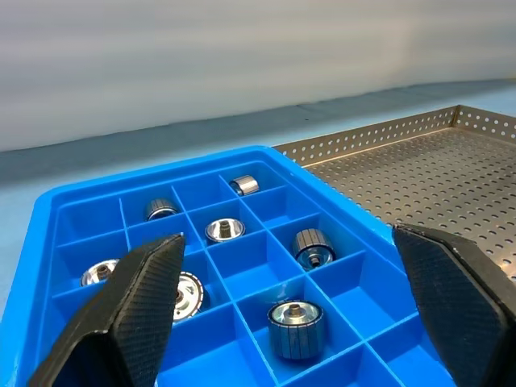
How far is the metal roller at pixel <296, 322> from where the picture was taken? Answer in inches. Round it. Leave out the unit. 7
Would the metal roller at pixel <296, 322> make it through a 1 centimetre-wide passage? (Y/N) N.
